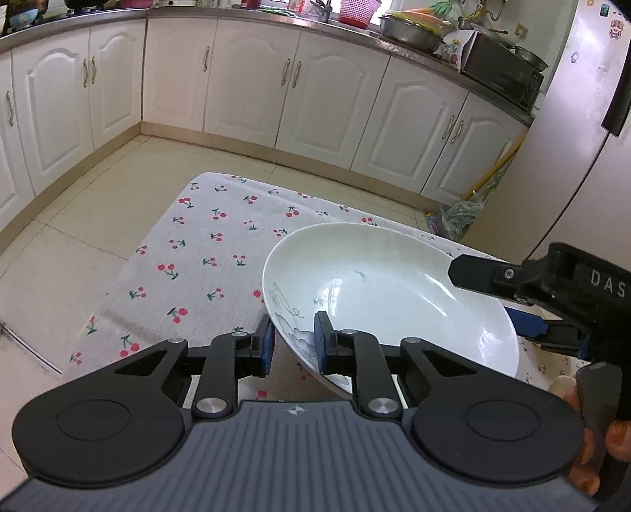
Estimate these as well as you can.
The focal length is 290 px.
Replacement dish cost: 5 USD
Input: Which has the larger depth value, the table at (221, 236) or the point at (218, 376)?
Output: the table at (221, 236)
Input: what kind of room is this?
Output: It's a kitchen with white cabinets and a tiled floor.
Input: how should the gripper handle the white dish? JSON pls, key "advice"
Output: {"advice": "Grip the rim gently and keep it level, since it may be slippery and could break if dropped."}
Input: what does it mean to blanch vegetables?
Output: Boil briefly, then cool in ice water
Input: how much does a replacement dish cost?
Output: 5 USD
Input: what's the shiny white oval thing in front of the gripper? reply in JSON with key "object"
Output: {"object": "dish"}
